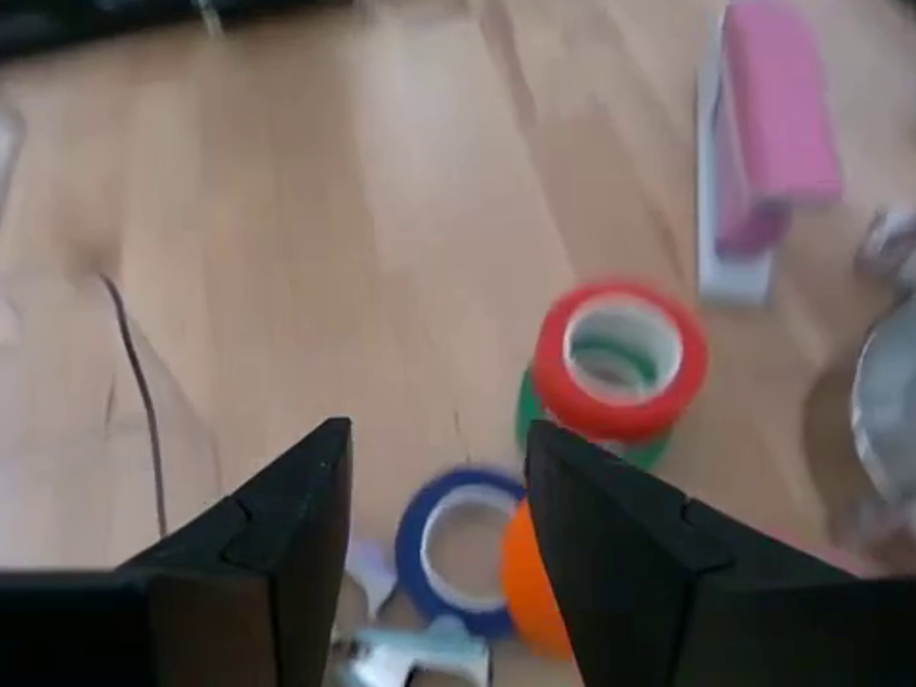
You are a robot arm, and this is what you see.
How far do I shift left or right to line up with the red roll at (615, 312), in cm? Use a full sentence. The left/right displacement of the red roll at (615, 312) relative to the tool tip is 7.8 centimeters right.
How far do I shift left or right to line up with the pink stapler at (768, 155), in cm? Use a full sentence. The left/right displacement of the pink stapler at (768, 155) relative to the tool tip is 13.7 centimeters right.
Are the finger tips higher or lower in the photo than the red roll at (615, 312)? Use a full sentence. In the photo, the finger tips appear lower than the red roll at (615, 312).
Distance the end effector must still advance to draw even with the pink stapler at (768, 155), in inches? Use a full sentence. The forward distance from the fingertips along the tool axis to the pink stapler at (768, 155) is 6.0 inches.
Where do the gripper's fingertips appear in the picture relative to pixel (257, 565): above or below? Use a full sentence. In the picture, the gripper's fingertips are above pixel (257, 565).
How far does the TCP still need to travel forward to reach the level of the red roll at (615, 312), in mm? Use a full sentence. In the pointing direction, the distance still to close between the jaws and the red roll at (615, 312) is 132 millimeters.
